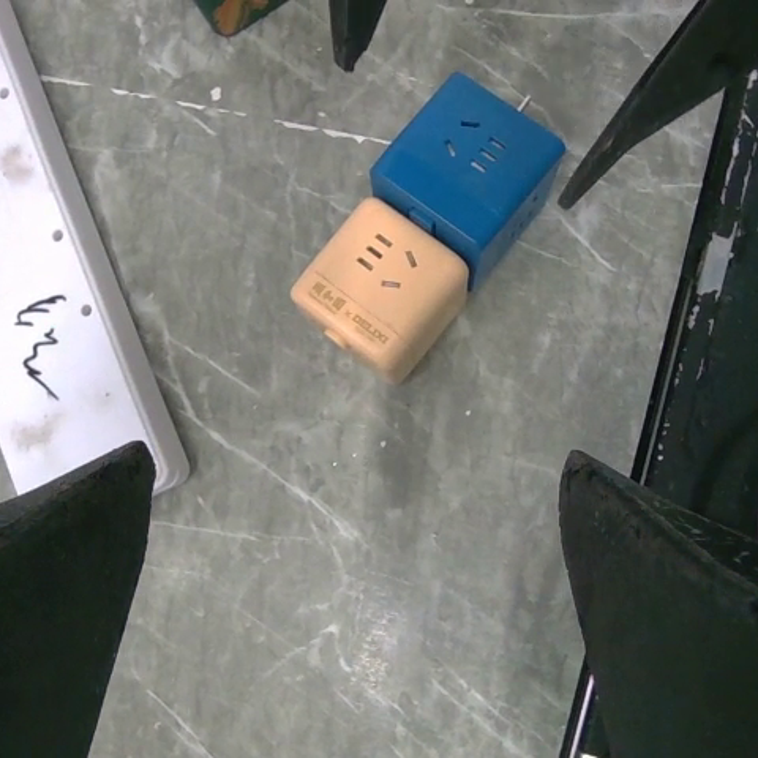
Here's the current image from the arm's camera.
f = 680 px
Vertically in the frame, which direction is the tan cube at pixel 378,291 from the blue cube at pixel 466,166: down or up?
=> down
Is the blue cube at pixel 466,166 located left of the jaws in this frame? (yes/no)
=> no
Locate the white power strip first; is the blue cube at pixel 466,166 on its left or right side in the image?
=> right
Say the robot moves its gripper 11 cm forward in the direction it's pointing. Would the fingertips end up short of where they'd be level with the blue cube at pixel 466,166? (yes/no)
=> yes
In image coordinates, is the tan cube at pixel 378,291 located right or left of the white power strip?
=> right
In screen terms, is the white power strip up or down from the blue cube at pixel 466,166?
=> down
